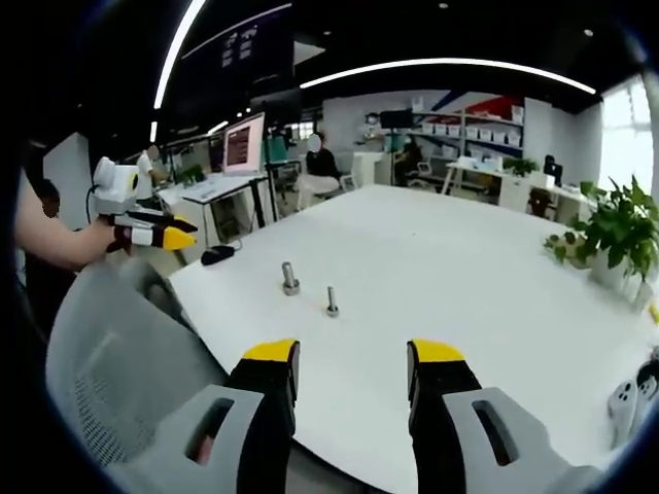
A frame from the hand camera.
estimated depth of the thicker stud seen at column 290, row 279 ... 41.0 cm
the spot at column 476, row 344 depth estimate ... 27.3 cm
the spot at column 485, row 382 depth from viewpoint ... 21.0 cm
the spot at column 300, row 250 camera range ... 58.4 cm
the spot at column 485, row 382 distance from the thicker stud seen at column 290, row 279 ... 38.1 cm
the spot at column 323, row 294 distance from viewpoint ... 41.6 cm
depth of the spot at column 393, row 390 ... 23.0 cm
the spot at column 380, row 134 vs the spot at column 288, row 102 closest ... the spot at column 288, row 102
